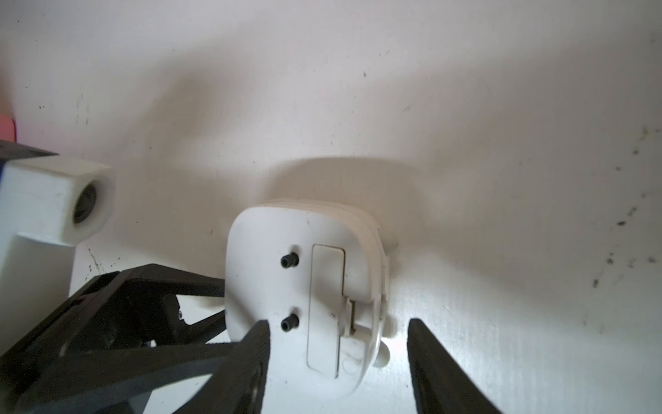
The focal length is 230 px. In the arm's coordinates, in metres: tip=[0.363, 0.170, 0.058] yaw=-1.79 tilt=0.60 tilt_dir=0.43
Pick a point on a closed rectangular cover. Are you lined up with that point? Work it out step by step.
Closed rectangular cover: pixel (324, 304)
Spot straight below the gripper: (341, 328)
Error right in the image: about -0.008 m
Error up in the image: about 0.008 m
Image right, in the arm's axes = (cos(yaw), sin(yaw)) = (cos(-1.79), sin(-1.79)) = (-0.217, -0.976)
Image up, in the arm's axes = (-sin(yaw), cos(yaw)) = (0.976, -0.217)
Move = error right * image right + error up * image up = -0.008 * (-0.217, -0.976) + 0.008 * (0.976, -0.217) = (0.010, 0.006) m
New position = tip + move = (0.363, 0.170) + (0.010, 0.006) = (0.373, 0.176) m
Length of the move = sqrt(0.010^2 + 0.006^2) = 0.012 m
Lined up (within 0.02 m)? 0.012 < 0.02, so yes
